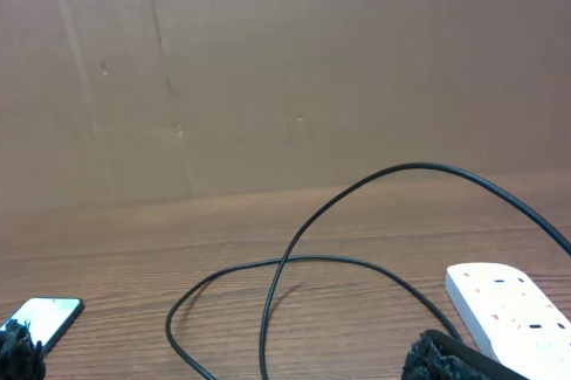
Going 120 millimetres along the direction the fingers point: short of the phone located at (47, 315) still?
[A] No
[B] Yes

B

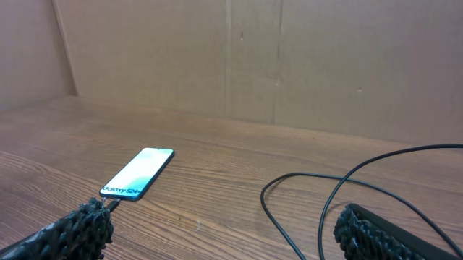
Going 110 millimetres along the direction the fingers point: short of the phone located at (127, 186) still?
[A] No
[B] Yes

B

